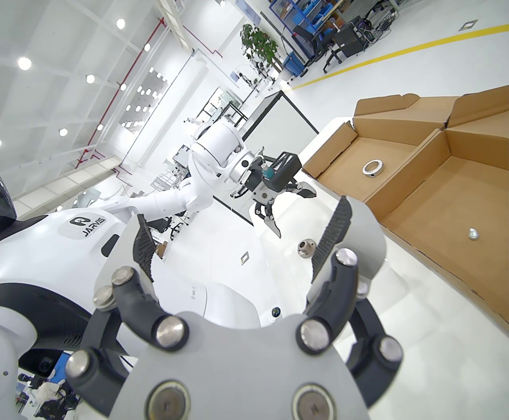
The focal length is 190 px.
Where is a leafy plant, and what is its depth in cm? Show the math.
Pixel: (260, 48)
Endpoints: (241, 39), (277, 51)
Size in pixels = √((277 - 241)² + (51 - 39)²) = 38 px
Physical size ≈ 76.4 cm
Depth = focal length × physical size / size in pixels = 190 × 76.4 / 38 = 382.0 cm
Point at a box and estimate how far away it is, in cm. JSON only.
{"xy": [449, 185], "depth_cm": 32.7}
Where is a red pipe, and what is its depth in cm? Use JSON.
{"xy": [161, 21], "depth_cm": 475.9}
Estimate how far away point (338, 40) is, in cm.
304.1
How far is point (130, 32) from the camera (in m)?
4.130
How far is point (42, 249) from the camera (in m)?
0.308
